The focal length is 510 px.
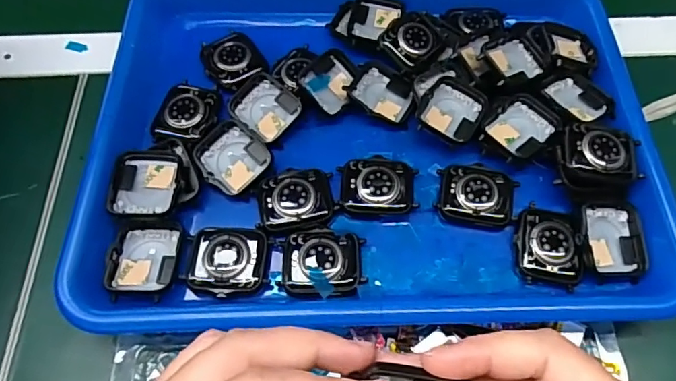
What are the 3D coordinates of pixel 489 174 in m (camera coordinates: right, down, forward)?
(0.091, -0.010, 0.298)

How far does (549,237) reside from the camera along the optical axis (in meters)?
0.279

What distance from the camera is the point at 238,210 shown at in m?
0.304

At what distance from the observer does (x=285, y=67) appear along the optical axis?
1.111 ft

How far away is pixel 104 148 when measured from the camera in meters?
0.296

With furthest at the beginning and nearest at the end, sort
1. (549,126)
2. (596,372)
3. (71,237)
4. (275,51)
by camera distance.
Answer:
1. (275,51)
2. (549,126)
3. (71,237)
4. (596,372)

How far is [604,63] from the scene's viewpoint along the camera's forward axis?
12.73 inches

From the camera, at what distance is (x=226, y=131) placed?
0.315 meters

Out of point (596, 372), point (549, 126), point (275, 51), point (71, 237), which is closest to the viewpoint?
point (596, 372)

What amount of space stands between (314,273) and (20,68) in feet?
0.943

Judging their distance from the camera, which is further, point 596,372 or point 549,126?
point 549,126

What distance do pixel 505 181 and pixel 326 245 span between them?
4.46 inches

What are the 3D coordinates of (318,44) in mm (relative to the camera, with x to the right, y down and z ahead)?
(-13, -103, 352)

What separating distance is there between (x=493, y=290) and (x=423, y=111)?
0.113m

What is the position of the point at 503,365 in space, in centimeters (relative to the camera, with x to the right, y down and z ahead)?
(5.6, 5.8, 17.2)

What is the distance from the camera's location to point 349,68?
0.334 m

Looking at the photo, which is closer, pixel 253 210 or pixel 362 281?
pixel 362 281

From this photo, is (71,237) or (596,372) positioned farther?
(71,237)

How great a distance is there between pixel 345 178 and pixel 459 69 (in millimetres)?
107

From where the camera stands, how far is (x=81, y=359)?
1.031 ft

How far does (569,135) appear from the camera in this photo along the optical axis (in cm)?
28.8

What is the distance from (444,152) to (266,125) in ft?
0.376

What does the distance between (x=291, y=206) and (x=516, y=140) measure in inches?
5.61
